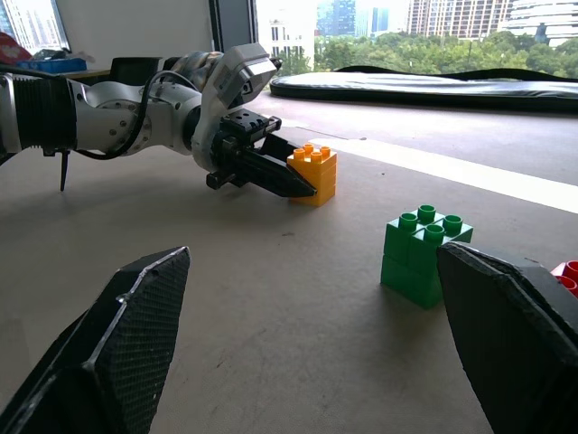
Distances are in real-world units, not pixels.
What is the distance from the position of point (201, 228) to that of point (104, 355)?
0.222 metres

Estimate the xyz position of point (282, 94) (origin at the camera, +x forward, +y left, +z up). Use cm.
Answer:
(75.5, -0.4, 25.5)

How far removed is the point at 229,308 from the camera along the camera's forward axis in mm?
198

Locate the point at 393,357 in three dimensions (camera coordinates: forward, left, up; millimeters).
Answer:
(163, -52, -65)

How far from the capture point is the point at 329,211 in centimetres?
29.3

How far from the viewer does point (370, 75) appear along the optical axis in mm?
754

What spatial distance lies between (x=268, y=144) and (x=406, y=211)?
0.469 feet

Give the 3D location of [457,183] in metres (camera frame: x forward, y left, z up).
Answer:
(0.324, -0.161, 0.030)

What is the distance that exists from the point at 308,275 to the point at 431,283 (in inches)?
2.79

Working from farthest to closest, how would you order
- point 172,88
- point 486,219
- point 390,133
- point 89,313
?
point 390,133
point 172,88
point 486,219
point 89,313

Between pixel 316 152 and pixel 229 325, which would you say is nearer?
pixel 229 325

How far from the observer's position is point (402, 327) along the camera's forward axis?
0.178m

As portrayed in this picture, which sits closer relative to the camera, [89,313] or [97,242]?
[89,313]

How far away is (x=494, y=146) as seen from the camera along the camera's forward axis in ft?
1.345

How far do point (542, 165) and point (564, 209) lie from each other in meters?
0.102

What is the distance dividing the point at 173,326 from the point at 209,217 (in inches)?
8.23

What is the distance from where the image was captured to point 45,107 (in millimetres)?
285

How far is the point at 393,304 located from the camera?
0.193m

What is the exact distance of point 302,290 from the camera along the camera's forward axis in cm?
20.8

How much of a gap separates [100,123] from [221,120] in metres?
0.105

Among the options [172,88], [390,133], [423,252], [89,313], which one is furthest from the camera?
[390,133]

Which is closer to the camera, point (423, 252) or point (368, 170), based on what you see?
point (423, 252)

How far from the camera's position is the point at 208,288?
0.698 ft
